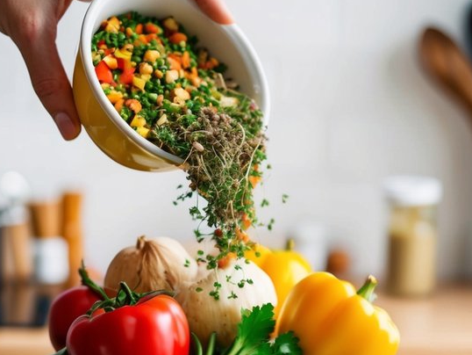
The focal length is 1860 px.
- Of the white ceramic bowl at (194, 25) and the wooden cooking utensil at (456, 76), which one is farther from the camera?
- The wooden cooking utensil.
